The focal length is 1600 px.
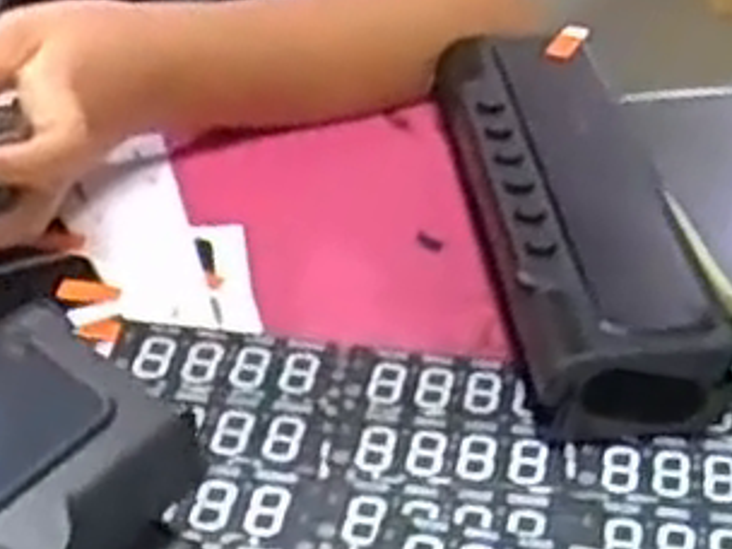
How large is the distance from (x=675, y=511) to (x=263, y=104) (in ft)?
0.909

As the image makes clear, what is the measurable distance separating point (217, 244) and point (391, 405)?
0.117 m

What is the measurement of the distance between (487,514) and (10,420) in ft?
0.514

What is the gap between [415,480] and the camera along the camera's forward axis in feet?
1.683

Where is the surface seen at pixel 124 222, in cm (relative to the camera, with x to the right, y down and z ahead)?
(-9.3, -2.0, 62.9)

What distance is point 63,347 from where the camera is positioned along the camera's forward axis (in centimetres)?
44.7

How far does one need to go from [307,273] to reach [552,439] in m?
0.131

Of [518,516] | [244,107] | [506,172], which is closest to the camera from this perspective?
[518,516]

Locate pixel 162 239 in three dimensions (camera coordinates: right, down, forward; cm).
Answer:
(-7.8, -1.3, 62.2)

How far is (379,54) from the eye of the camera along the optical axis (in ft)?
2.327

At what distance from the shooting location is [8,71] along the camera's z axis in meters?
0.612

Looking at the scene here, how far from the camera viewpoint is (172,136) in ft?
2.266

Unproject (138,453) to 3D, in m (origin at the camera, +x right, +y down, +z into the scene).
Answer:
(-0.061, 0.048, 0.432)

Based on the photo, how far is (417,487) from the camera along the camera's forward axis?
0.511 meters

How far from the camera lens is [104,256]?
0.606 m

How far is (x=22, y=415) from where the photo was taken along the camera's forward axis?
16.68 inches

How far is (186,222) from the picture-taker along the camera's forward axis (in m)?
0.635

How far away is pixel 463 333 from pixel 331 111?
159mm

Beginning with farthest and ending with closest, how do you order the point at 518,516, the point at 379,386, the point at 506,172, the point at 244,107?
the point at 244,107, the point at 506,172, the point at 379,386, the point at 518,516

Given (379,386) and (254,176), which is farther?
(254,176)

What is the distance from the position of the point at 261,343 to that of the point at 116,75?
0.405 feet

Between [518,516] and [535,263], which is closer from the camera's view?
[518,516]
